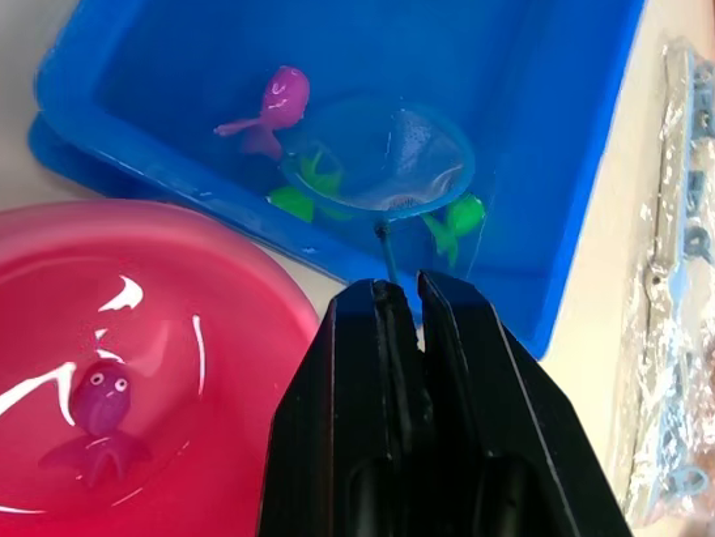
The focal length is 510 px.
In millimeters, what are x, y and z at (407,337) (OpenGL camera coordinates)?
(7, -10, -72)

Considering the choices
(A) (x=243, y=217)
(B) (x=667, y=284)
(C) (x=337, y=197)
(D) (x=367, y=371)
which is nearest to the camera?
(D) (x=367, y=371)

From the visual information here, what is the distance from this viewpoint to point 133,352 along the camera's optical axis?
16.2cm

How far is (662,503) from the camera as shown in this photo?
1.278 feet

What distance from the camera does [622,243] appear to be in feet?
1.160

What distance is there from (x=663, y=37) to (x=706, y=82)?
5.4cm

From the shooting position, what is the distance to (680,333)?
1.283 feet

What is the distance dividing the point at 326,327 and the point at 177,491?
125 mm

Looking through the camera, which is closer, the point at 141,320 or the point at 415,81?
the point at 141,320

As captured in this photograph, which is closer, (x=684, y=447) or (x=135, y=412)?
(x=135, y=412)

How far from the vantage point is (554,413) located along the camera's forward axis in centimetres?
6.1

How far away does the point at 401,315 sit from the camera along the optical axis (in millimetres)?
76

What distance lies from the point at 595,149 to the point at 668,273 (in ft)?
0.724

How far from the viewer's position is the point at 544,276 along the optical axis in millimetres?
202

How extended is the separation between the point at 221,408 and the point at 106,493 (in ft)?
0.139

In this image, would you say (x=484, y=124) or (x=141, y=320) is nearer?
(x=141, y=320)

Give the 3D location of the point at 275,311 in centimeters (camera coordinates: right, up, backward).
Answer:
(-2.2, -1.1, -13.8)

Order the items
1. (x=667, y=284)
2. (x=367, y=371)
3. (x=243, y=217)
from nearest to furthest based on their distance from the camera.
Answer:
(x=367, y=371) → (x=243, y=217) → (x=667, y=284)

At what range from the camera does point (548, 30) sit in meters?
0.247

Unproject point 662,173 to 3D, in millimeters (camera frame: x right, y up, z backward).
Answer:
(234, 73, -380)

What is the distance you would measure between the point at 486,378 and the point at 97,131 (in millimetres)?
102

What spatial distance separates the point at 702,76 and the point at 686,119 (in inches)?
1.81

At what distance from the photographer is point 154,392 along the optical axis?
0.167 m
